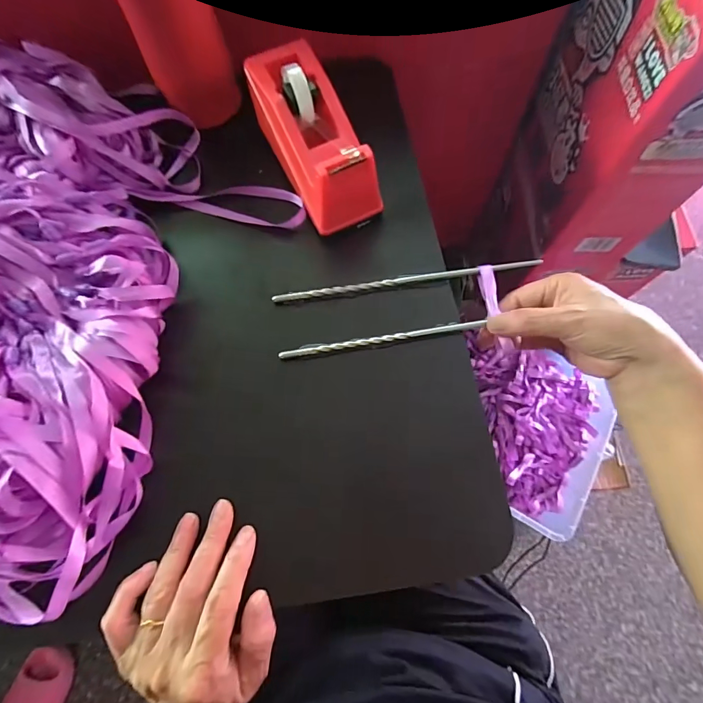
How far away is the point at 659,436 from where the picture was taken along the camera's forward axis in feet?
0.932

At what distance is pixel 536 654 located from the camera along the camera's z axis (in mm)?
425

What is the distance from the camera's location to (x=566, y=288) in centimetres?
30.2

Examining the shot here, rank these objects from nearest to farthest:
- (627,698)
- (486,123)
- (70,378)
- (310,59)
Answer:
(70,378) → (310,59) → (486,123) → (627,698)

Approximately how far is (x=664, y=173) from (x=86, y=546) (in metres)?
0.565

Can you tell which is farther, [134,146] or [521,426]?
[521,426]

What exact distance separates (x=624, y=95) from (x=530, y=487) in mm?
523

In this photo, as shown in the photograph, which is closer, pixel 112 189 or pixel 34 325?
pixel 34 325

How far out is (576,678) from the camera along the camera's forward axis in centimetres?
86.7

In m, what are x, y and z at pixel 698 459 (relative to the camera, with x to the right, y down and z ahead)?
(0.238, 0.074, 0.272)

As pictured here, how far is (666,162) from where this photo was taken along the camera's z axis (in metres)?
0.365

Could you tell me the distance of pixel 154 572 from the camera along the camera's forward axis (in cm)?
25.2

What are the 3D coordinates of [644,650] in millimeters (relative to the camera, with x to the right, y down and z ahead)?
(650, 663, 878)

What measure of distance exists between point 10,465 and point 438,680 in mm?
379

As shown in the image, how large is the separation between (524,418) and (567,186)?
32.9cm

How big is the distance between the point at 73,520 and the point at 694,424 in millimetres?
413

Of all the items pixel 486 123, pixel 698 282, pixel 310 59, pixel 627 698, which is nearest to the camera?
pixel 310 59

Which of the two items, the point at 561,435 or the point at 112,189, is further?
the point at 561,435

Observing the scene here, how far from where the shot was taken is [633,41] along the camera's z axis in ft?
1.126

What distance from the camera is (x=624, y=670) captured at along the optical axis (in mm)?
870

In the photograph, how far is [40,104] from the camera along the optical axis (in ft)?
1.110

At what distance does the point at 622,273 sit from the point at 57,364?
0.694 metres

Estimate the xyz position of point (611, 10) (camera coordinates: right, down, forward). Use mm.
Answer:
(244, -320, 372)
